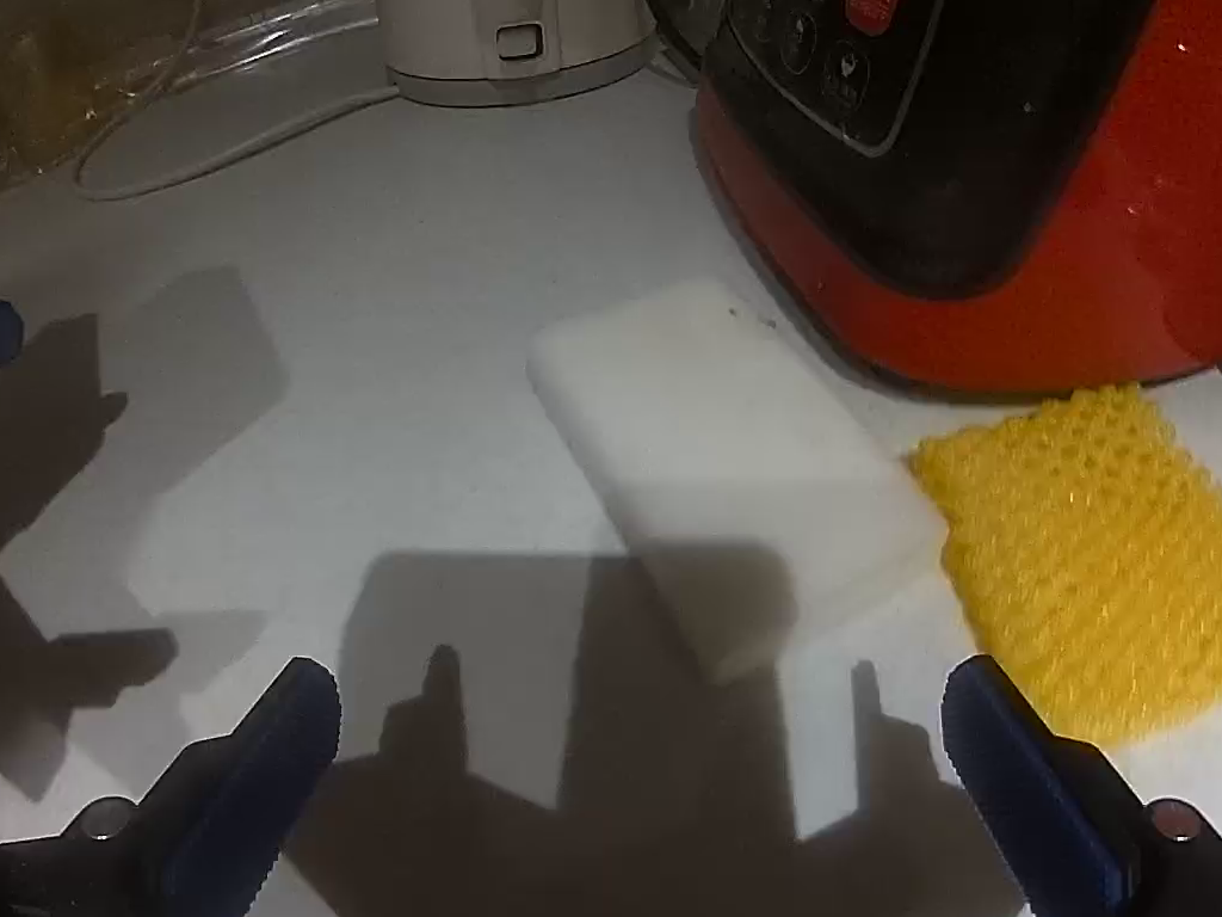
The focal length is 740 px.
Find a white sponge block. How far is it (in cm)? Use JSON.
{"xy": [770, 519], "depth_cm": 15.4}
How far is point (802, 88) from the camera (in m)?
0.182
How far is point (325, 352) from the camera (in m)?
0.216
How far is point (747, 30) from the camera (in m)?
0.210
